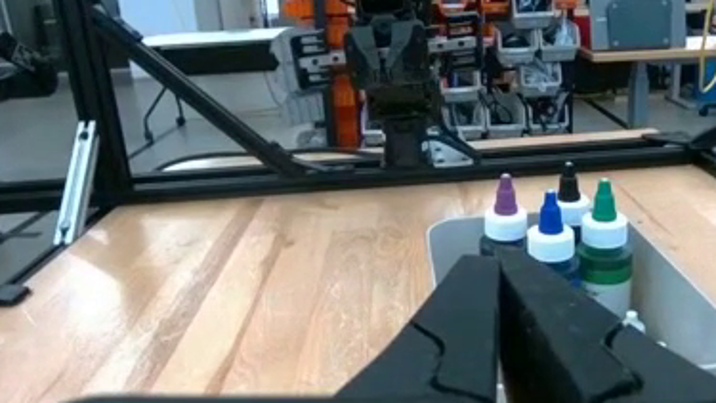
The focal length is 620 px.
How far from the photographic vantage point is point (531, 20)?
6.958 ft

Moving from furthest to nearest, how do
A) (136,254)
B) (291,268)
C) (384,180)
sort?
(384,180), (136,254), (291,268)

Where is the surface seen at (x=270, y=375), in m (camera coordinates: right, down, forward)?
(-0.057, 0.115, 0.428)

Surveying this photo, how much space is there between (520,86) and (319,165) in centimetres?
161.4

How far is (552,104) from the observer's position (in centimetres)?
226.7

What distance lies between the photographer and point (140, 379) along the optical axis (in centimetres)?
44.3

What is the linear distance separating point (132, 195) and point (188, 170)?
80 millimetres

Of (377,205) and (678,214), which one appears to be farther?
(377,205)

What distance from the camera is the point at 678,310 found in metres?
0.334

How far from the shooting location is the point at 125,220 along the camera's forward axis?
739 millimetres

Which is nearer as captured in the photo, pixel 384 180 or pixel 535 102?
pixel 384 180

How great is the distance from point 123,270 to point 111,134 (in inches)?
8.64

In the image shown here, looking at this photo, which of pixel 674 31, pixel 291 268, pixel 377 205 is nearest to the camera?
pixel 291 268

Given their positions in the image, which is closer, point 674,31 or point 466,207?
point 466,207

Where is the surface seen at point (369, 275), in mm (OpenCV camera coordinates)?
(12, 64, 545)

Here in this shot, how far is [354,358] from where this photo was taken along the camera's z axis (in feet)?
1.424

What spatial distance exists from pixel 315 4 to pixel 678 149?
2102mm

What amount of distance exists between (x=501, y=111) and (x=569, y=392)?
2366 millimetres

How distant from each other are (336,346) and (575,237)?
0.184 metres

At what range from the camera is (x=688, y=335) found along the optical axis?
321mm

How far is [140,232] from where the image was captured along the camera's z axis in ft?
2.303

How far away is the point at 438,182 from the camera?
760mm

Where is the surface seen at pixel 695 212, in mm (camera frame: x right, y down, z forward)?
(345, 13, 593)
